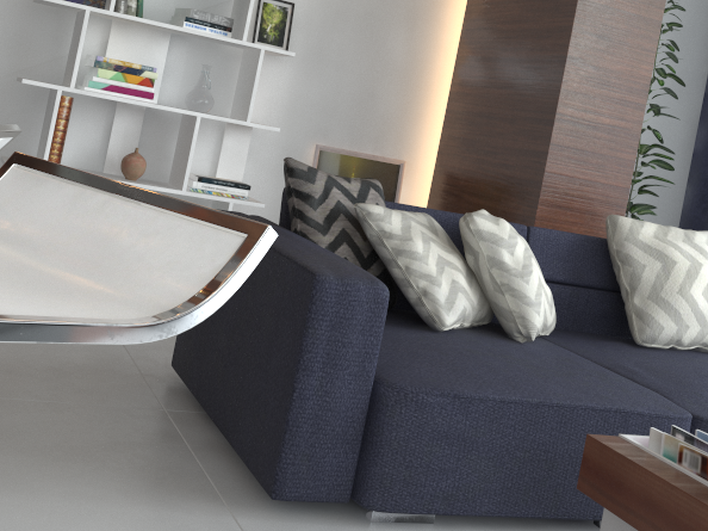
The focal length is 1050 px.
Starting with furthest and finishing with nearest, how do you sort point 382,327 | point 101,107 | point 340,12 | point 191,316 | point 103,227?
point 340,12 > point 101,107 > point 382,327 > point 103,227 > point 191,316

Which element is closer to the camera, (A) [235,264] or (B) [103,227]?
(A) [235,264]

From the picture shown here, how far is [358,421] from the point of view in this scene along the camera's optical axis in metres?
2.26

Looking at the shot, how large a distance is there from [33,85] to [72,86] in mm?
337

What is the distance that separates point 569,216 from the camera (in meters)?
4.53

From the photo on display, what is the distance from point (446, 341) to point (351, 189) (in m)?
0.55

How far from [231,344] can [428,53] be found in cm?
314

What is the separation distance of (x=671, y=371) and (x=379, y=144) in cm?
273

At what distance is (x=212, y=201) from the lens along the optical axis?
5.13 metres

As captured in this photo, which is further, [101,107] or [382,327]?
[101,107]

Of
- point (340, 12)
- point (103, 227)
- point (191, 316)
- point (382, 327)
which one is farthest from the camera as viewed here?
point (340, 12)

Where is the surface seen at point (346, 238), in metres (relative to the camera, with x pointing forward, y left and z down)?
(2.86, 0.02, -0.08)

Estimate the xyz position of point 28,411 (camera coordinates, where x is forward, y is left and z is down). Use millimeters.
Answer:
(2599, 767, 335)

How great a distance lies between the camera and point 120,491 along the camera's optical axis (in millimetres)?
2218

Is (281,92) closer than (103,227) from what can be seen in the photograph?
No

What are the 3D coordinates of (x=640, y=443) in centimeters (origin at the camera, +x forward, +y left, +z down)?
(199, -53, 33)

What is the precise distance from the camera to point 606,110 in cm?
451

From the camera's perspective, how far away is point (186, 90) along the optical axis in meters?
4.99

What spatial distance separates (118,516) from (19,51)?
3138 mm

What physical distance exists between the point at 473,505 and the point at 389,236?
778mm

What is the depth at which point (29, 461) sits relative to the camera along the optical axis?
2.28 metres

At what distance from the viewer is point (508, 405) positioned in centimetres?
233

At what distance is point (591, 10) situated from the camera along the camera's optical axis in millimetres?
4390
